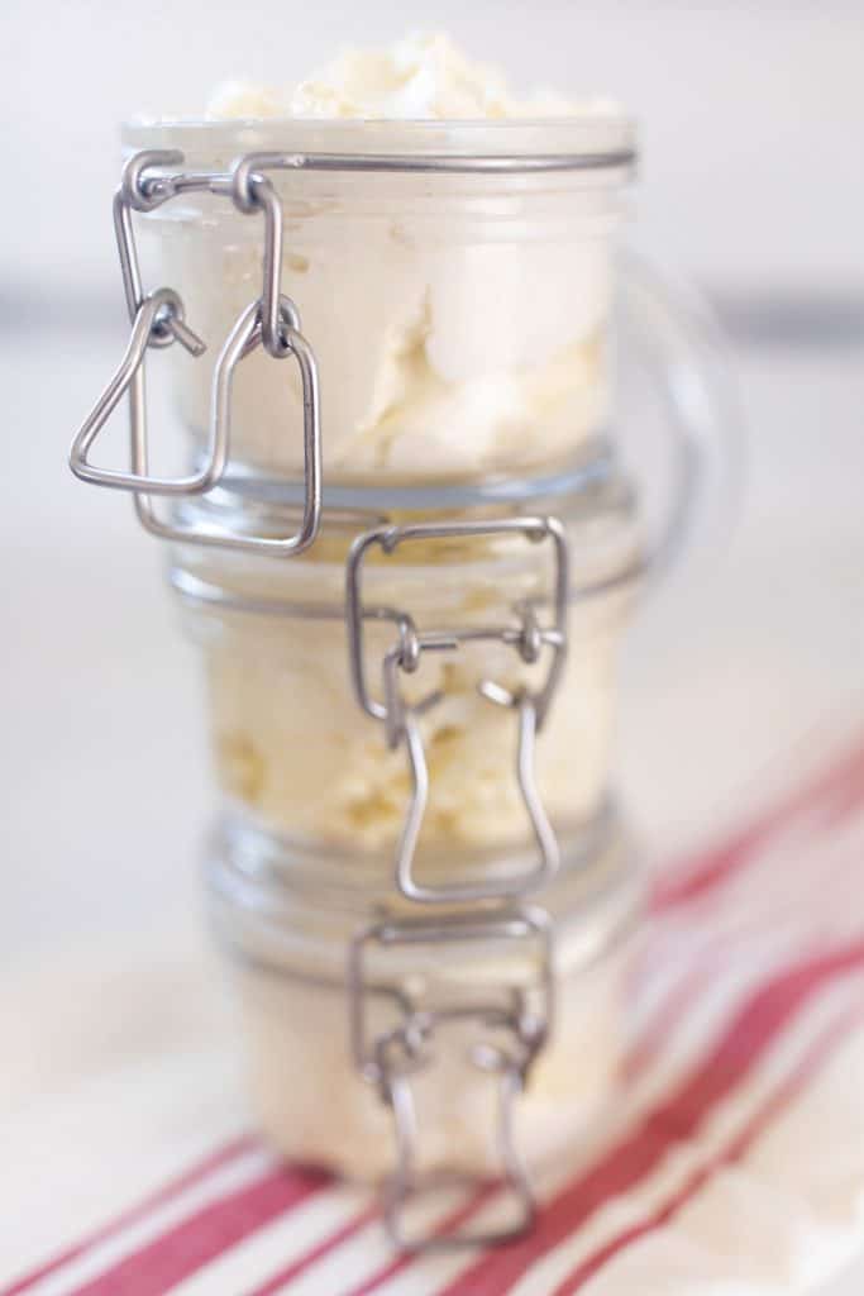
<question>distance camera the metal wire latch at (239, 341)
[centimetres]</question>
<answer>32.4 cm</answer>
<question>Of the spot at pixel (481, 257) and the spot at pixel (628, 861), which lies nearer to the camera?</question>
<answer>the spot at pixel (481, 257)</answer>
<question>Between the spot at pixel (361, 220) and the metal wire latch at (239, 341), what's the distance? [centimetres]</question>
<answer>2.7 cm</answer>
<question>How far back from the lens is the spot at pixel (567, 373)? [centimetres]</question>
<answer>36.4 cm</answer>
<question>Measure how far the spot at pixel (567, 373) and the spot at pixel (481, 257) are from each other. [centimetres]</question>
<answer>2.9 cm</answer>
<question>Need depth of the spot at pixel (361, 220) from the camera. [centimetres]</question>
<answer>33.5 cm</answer>
